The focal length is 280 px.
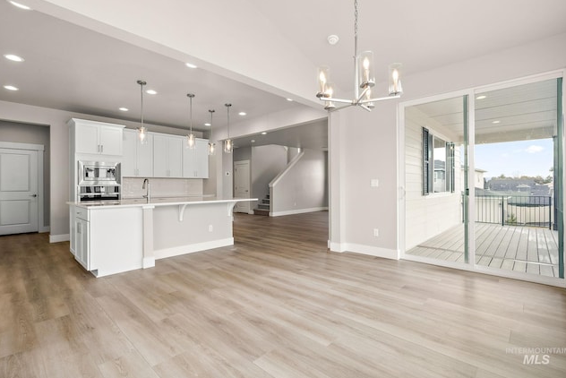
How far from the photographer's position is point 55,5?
190cm

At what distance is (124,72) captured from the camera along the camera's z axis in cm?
398

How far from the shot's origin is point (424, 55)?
358 cm

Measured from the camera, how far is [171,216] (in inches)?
178

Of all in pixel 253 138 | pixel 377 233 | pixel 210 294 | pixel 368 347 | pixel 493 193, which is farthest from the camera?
pixel 253 138

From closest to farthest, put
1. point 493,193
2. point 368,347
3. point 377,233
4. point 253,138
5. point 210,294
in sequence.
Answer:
1. point 368,347
2. point 210,294
3. point 493,193
4. point 377,233
5. point 253,138

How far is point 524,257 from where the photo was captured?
136 inches

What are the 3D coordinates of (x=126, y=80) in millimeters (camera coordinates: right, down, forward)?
(-2387, -1661, 4274)

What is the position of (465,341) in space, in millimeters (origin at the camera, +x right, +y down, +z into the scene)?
(1307, 1096, 2004)

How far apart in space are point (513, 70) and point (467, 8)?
0.99 meters

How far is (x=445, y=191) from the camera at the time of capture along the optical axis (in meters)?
4.36

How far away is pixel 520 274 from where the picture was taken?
3.28 m

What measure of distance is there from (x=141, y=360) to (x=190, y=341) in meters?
0.33

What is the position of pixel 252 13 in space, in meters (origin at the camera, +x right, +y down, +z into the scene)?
(-0.37, -2.07, 3.31)

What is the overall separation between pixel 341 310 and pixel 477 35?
331cm

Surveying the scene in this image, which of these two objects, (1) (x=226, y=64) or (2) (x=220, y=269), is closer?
(1) (x=226, y=64)

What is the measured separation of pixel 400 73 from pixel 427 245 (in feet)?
10.2

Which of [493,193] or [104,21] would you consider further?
[493,193]

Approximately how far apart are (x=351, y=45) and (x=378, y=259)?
3.05 meters

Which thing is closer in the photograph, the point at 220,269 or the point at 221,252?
the point at 220,269

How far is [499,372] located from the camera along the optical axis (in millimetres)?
1685

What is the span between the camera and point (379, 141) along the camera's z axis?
14.3 ft

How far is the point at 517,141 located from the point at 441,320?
257 cm
